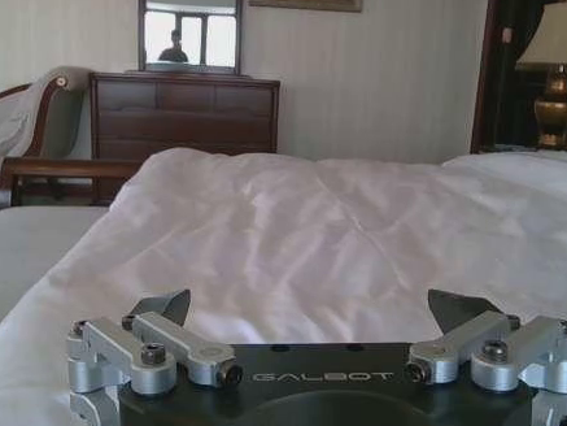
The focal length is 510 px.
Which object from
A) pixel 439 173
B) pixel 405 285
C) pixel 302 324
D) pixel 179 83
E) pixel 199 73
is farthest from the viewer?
pixel 199 73

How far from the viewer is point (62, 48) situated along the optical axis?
3379 mm

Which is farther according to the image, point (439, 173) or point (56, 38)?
point (56, 38)

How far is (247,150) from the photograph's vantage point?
127.69 inches

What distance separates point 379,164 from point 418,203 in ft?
1.937

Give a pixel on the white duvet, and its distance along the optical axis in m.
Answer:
[382, 240], 0.859 m

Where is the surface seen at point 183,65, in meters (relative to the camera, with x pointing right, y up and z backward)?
(-0.690, 1.020, -3.482)

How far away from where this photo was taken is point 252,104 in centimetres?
316.9

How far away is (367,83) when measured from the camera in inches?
146.12

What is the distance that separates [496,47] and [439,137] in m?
0.749

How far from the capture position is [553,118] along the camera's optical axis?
100.78 inches

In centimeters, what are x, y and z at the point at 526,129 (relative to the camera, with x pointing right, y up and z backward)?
(178.5, 61.7, -373.3)

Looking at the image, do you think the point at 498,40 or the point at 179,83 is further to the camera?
the point at 498,40

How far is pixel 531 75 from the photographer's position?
11.903 ft

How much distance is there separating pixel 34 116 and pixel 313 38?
6.284ft

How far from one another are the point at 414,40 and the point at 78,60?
237.9 cm

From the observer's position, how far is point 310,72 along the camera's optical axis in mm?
3638

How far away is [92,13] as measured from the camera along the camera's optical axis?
10.979 ft
